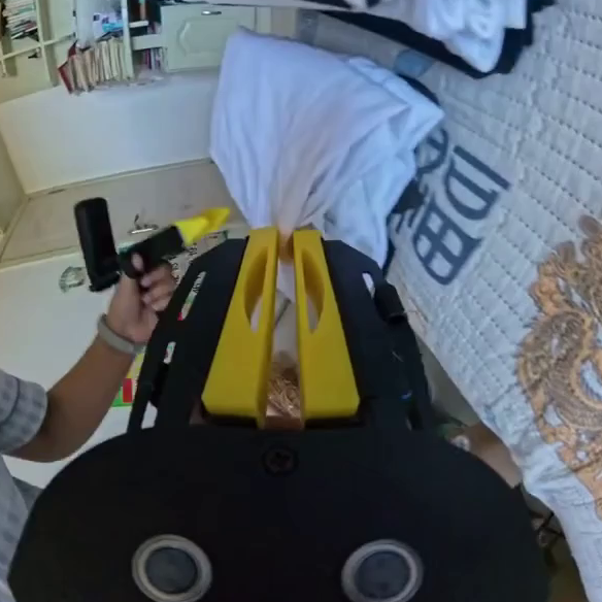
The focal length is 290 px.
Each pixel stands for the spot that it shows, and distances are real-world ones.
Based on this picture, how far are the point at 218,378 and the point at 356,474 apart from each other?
0.038m

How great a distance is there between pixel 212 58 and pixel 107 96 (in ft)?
3.087

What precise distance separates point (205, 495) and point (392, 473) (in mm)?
34

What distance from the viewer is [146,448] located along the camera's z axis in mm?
50

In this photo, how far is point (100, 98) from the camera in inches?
58.25

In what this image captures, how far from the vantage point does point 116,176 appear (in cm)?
206.2

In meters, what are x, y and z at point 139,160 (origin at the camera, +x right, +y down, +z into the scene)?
(-1.380, -1.138, 2.036)

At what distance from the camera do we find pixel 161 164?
214.5 centimetres

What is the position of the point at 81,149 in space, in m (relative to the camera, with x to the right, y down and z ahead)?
(-1.804, -1.140, 1.740)

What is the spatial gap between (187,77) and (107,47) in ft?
2.336

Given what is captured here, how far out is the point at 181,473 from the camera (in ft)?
0.158

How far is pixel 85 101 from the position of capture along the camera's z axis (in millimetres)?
1441

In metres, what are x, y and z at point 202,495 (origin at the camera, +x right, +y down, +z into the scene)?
(-0.017, 0.036, 0.046)

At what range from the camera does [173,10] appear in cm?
95.6

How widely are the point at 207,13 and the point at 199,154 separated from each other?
4.129 feet

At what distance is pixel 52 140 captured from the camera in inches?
61.34

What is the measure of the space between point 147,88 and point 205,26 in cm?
75.8

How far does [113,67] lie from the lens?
1.105m
